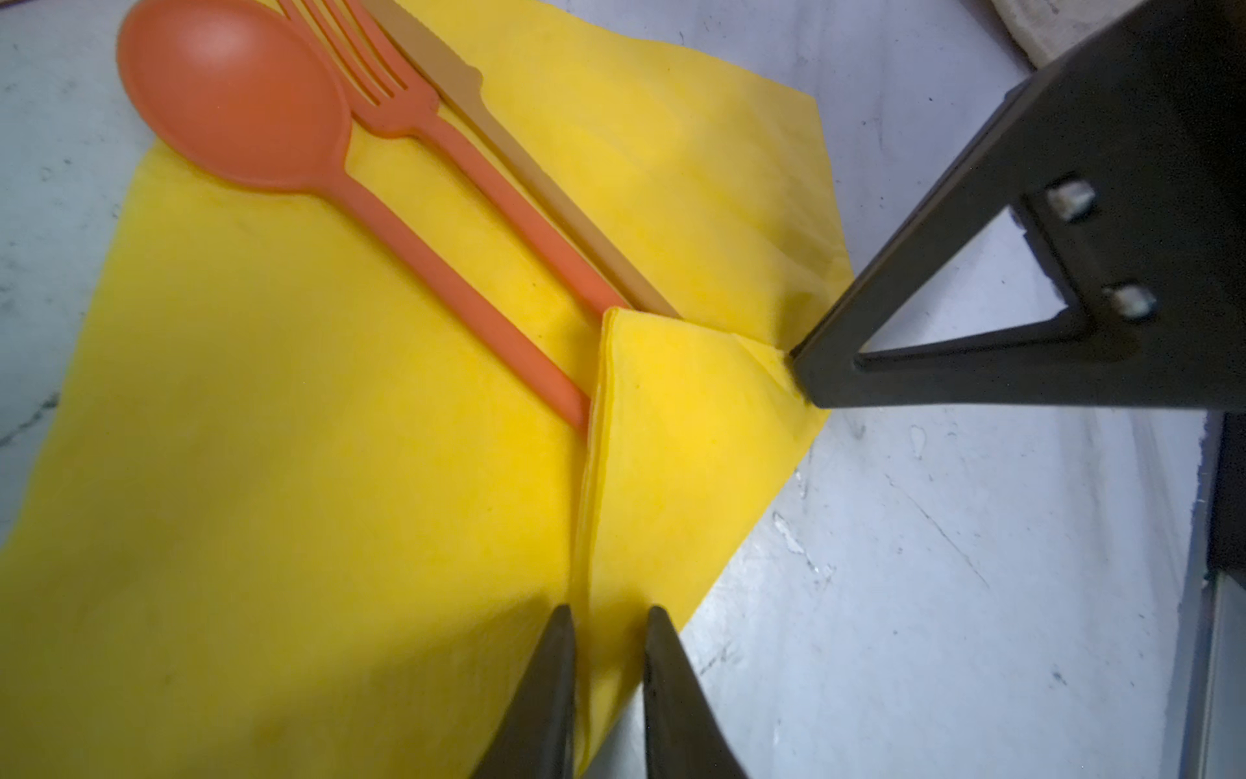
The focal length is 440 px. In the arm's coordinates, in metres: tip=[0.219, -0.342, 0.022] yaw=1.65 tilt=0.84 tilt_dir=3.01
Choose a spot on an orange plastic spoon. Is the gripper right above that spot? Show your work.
Orange plastic spoon: at (235, 90)
Going straight down, the gripper lands at: (608, 637)
Offset right in the picture: about -0.092 m
Offset up in the picture: about 0.111 m
Picture right, in the arm's axes = (cos(yaw), sin(yaw)) = (cos(1.65), sin(1.65)) = (-0.079, 0.997)
Picture up, in the arm's axes = (-sin(yaw), cos(yaw)) = (-0.997, -0.079)
Move = offset right * picture right + offset up * picture up = -0.092 * (-0.079, 0.997) + 0.111 * (-0.997, -0.079) = (-0.103, -0.100) m
New position = tip + move = (0.219, -0.342) + (-0.103, -0.100) = (0.116, -0.442) m
Distance to move = sqrt((-0.103)^2 + (-0.100)^2) = 0.144 m
Lined up (within 0.02 m)? 0.144 >= 0.02, so no
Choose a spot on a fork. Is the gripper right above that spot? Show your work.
Fork: at (396, 101)
Going straight down, the gripper lands at: (608, 637)
Offset right in the picture: about -0.061 m
Offset up in the picture: about 0.126 m
Picture right, in the arm's axes = (cos(yaw), sin(yaw)) = (cos(1.65), sin(1.65)) = (-0.079, 0.997)
Picture up, in the arm's axes = (-sin(yaw), cos(yaw)) = (-0.997, -0.079)
Move = offset right * picture right + offset up * picture up = -0.061 * (-0.079, 0.997) + 0.126 * (-0.997, -0.079) = (-0.121, -0.071) m
New position = tip + move = (0.219, -0.342) + (-0.121, -0.071) = (0.098, -0.413) m
Distance to move = sqrt((-0.121)^2 + (-0.071)^2) = 0.140 m
Lined up (within 0.02 m)? 0.140 >= 0.02, so no
